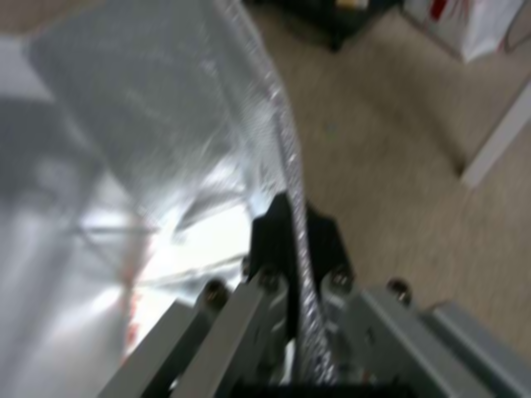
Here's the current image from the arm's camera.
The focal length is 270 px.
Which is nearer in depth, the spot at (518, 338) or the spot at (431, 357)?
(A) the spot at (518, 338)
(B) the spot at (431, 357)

(B) the spot at (431, 357)

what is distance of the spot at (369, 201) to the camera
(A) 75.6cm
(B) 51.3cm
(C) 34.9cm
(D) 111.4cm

(B) 51.3cm

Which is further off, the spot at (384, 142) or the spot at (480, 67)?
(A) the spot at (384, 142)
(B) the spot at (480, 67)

(B) the spot at (480, 67)

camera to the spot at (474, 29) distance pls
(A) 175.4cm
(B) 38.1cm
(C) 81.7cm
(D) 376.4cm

(C) 81.7cm

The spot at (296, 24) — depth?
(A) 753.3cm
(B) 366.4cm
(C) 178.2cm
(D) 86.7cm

(D) 86.7cm

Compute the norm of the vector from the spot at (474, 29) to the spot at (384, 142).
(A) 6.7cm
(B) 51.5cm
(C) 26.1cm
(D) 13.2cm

(B) 51.5cm

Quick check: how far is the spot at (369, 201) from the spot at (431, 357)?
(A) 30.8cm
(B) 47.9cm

(B) 47.9cm

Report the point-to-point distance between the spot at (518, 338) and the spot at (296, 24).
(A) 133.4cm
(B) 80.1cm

(B) 80.1cm

